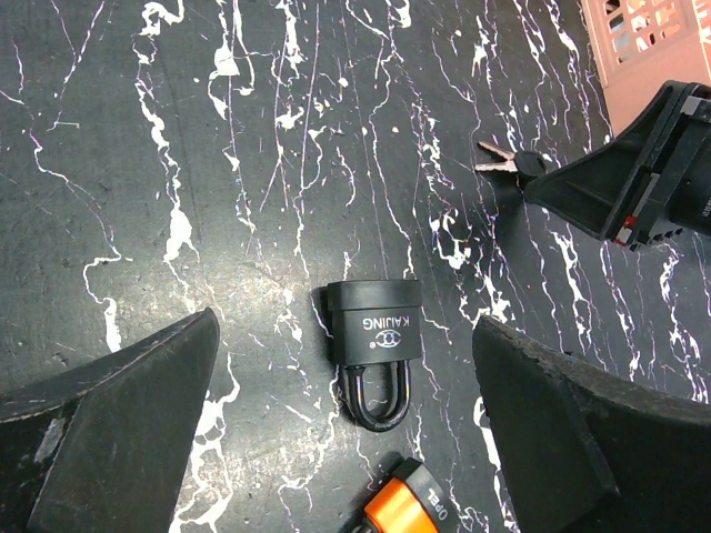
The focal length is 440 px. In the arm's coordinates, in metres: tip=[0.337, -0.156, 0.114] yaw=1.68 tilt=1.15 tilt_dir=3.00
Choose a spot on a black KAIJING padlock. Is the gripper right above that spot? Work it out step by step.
Black KAIJING padlock: pixel (373, 313)
Where the gripper would land: (251, 339)
Error right in the picture ≈ 0.061 m
Error up in the picture ≈ 0.015 m
Picture right, in the arm's axes = (cos(yaw), sin(yaw)) = (cos(1.68), sin(1.68)) = (-0.109, 0.994)
Picture up, in the arm's axes = (-sin(yaw), cos(yaw)) = (-0.994, -0.109)
Move = error right · picture right + error up · picture up = 0.061 · (-0.109, 0.994) + 0.015 · (-0.994, -0.109) = (-0.022, 0.059) m
New position = tip + move = (0.337, -0.156) + (-0.022, 0.059) = (0.315, -0.097) m
Distance to move = √((-0.022)² + 0.059²) = 0.063 m
Lined up (within 0.02 m)? 0.063 ≥ 0.02, so no
